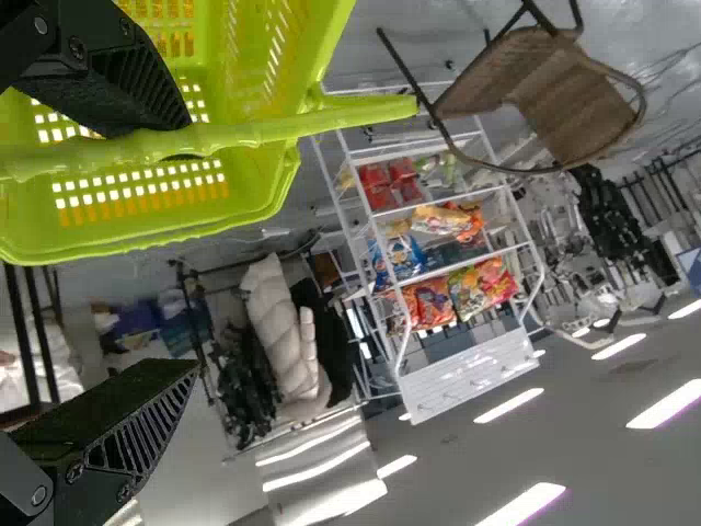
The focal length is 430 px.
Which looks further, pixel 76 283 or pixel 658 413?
pixel 658 413

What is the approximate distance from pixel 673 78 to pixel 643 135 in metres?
1.593

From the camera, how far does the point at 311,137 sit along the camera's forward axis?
2.282 m

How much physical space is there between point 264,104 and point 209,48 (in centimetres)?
13.3

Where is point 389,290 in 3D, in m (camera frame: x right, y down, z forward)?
(0.158, 0.128, 1.714)

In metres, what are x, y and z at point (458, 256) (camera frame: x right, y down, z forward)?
(0.517, -0.009, 2.051)

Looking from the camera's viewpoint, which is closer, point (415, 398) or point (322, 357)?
point (415, 398)

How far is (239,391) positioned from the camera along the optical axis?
3189mm

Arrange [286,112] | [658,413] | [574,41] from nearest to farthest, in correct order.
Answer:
[286,112] < [574,41] < [658,413]

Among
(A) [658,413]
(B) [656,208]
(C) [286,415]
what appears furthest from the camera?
(B) [656,208]

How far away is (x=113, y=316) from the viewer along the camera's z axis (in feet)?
12.354

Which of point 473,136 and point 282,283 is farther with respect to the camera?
point 282,283

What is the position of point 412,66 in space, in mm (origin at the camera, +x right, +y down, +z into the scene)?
(285, -876, 1949)

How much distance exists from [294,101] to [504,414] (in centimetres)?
650.1

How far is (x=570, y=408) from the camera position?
5.179 meters

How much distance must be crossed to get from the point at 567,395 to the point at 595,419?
115.7 cm

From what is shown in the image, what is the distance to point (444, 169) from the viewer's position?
203.9 cm

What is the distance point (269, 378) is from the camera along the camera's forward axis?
3.440 meters

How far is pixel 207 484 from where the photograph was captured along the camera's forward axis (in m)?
4.395

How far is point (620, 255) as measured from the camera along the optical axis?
3682 millimetres

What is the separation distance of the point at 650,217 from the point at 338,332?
18.648 ft

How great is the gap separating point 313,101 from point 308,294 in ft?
11.242

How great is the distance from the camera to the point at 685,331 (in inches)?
250.66
